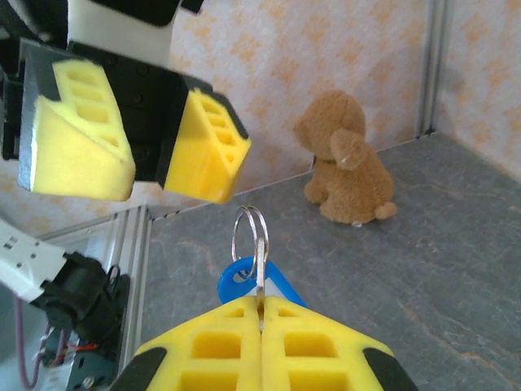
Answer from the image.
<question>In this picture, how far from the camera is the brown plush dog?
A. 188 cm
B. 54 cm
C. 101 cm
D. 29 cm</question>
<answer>B</answer>
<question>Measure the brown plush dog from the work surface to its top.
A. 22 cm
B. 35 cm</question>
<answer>A</answer>
